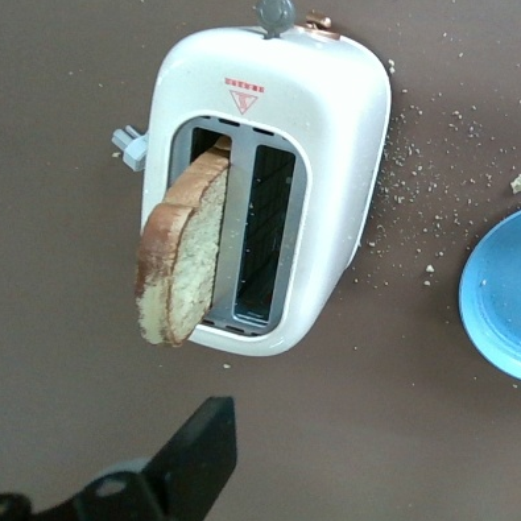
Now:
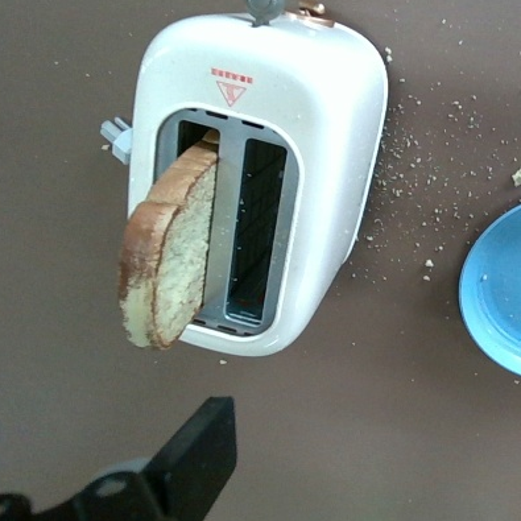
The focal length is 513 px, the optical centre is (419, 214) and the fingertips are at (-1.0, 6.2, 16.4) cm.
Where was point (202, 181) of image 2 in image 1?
[214, 185]
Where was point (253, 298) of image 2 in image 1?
[260, 300]
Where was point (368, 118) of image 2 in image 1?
[372, 126]
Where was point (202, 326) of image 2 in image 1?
[211, 326]
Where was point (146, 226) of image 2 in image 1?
[163, 226]
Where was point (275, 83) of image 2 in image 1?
[285, 93]
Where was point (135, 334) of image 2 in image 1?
[149, 331]
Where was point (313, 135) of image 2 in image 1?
[320, 142]
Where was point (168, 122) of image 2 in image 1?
[182, 128]
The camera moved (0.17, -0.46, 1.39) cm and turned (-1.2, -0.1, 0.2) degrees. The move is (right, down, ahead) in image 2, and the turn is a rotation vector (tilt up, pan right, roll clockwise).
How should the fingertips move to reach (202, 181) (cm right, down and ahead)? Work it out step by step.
Same point in image 1: (214, 185)
Lens distortion: small
Corrected for the turn = (214, 185) rotated by (1.2, 0.1, -0.2) degrees = (215, 175)
Disparity in x = 215 − 202 = 13 px
Pixels from centre = 215 − 419 = -204 px
Depth = (focal length × move right − pixels from centre × move ahead) ÷ disparity = (513 × 0.17 − (-204) × 1.39) ÷ 13 = (87.21 − (-283.56)) ÷ 13 = 370.77 ÷ 13 = 28.5 cm
Right of the camera = (x − centre x) × depth ÷ focal length = (202 − 419) × 28.5 ÷ 513 = -12.1 cm
Down from the camera = (y − centre y) × depth ÷ focal length = (181 − 214) × 28.5 ÷ 513 = -1.8 cm
Offset = (right, down, depth) − fingertips = (-12.1, -1.8, 28.5) − (-1.0, 6.2, 16.4) = (-11.1, -8.0, 12.1) cm
Between the fingers? no
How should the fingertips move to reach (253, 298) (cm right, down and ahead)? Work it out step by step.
Same point in image 1: (260, 300)
Lens distortion: small
Corrected for the turn = (260, 300) rotated by (1.2, 0.1, -0.2) degrees = (262, 289)
Disparity in x = 262 − 253 = 9 px, too small to triangulate
Estimated depth ≈ 35.8 cm
Right of the camera = (x − centre x) × depth ÷ focal length = (253 − 419) × 35.8 ÷ 513 = -11.6 cm
Down from the camera = (y − centre y) × depth ÷ focal length = (298 − 214) × 35.8 ÷ 513 = 5.9 cm
Offset = (right, down, depth) − fingertips = (-11.6, 5.9, 35.8) − (-1.0, 6.2, 16.4) = (-10.6, -0.3, 19.4) cm
Between the fingers? no
